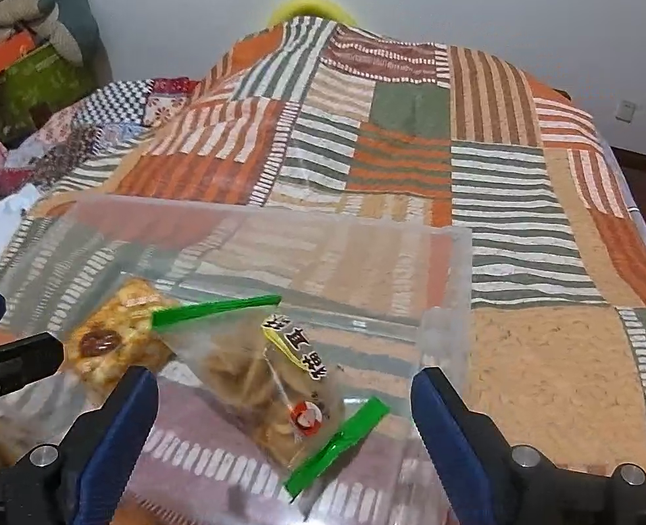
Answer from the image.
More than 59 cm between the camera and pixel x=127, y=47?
Yes.
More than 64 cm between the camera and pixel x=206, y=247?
No.
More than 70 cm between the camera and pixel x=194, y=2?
Yes.
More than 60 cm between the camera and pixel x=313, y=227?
No.
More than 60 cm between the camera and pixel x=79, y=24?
Yes.
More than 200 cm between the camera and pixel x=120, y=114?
No.
